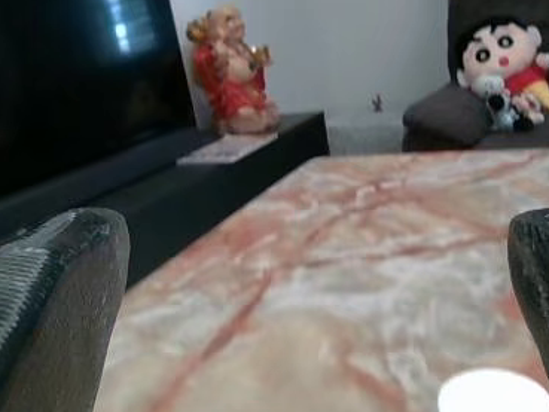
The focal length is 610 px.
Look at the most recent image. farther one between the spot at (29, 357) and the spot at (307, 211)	spot at (307, 211)
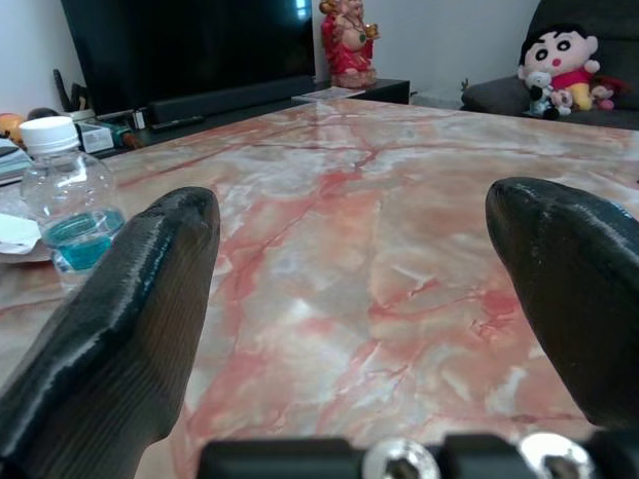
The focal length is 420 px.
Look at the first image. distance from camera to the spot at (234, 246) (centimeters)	65
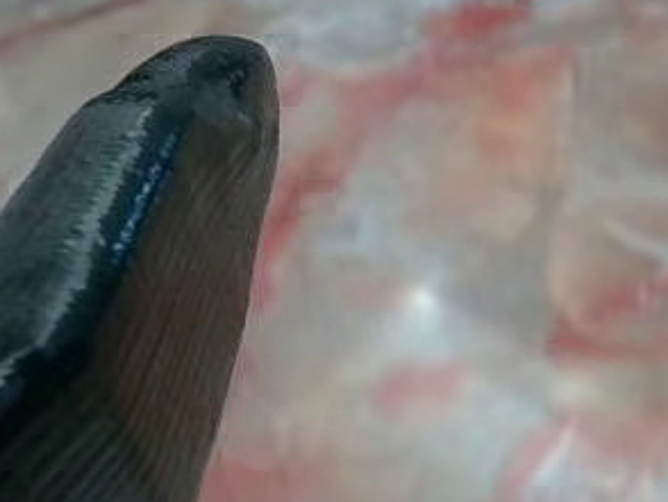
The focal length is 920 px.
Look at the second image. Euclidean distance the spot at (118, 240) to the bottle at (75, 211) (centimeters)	22
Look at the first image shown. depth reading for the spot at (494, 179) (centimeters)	71
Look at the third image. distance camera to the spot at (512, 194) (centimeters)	33
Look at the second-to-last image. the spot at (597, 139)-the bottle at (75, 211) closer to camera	bottle at (75, 211)
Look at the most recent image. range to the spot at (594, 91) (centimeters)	38
